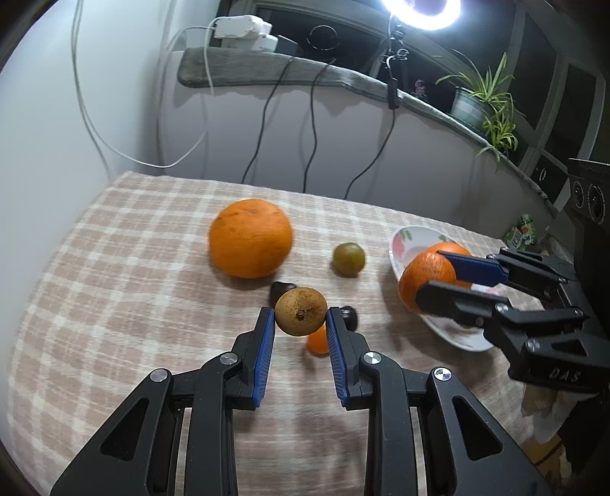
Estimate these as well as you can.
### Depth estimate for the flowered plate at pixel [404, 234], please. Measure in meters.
0.260 m.

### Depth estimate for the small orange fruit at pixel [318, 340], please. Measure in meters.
0.158 m.

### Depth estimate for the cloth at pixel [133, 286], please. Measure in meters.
0.162 m.

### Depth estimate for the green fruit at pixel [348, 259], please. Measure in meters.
0.219 m.

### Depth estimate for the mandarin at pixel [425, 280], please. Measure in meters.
0.118 m.

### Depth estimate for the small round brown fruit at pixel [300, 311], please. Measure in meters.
0.113 m.

